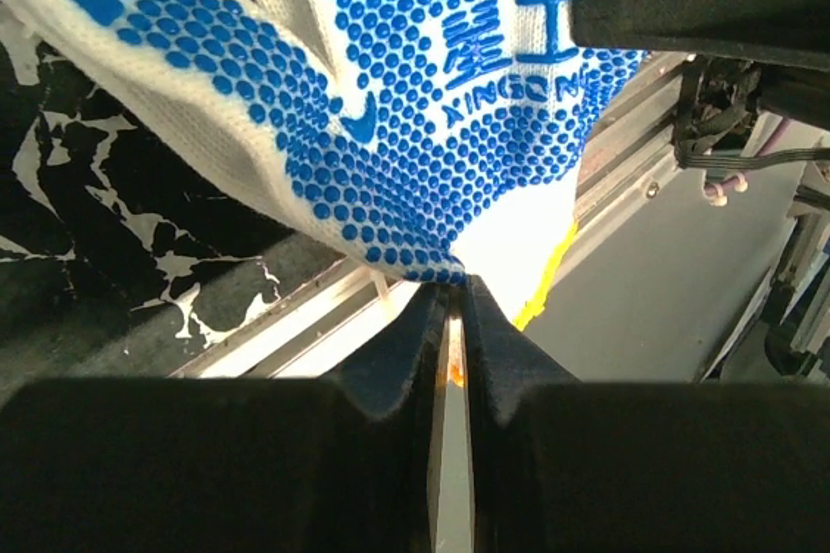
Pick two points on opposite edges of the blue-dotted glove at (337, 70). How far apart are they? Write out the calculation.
Real size ≈ 12.3 cm
Endpoints: (84, 70), (635, 70)
Apparent size = 635 - 84 = 551 px
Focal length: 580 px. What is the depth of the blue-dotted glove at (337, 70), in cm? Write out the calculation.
Depth = focal length · real size / apparent size = 580 · 12.3 / 551 = 12.9 cm
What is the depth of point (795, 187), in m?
0.65
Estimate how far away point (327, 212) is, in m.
0.12
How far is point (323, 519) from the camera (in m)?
0.04
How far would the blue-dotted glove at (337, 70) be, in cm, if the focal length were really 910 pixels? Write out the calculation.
Depth = focal length · real size / apparent size = 910 · 12.3 / 551 = 20.3 cm
